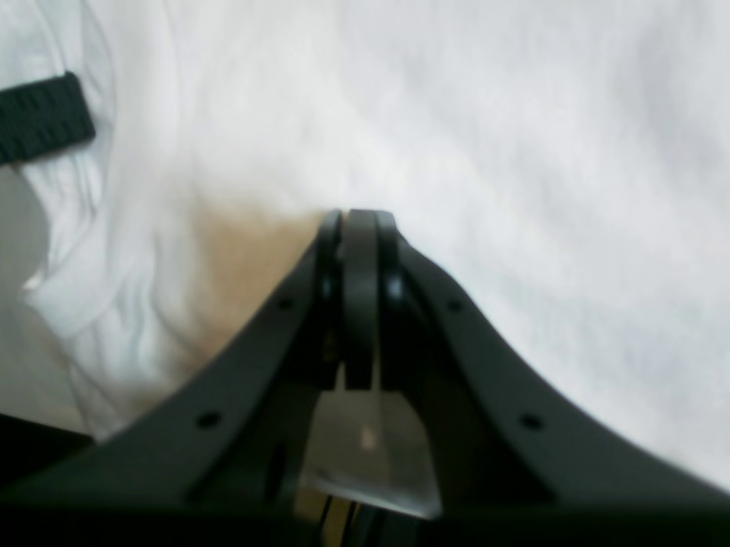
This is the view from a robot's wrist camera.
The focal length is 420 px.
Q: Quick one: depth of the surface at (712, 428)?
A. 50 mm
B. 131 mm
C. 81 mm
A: B. 131 mm
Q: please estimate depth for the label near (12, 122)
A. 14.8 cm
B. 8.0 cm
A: A. 14.8 cm
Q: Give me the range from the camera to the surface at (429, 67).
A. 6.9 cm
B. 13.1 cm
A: B. 13.1 cm
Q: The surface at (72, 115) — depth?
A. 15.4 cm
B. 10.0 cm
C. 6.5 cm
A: A. 15.4 cm
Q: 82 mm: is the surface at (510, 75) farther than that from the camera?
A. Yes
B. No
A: A. Yes
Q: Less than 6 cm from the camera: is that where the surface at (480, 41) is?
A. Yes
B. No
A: B. No
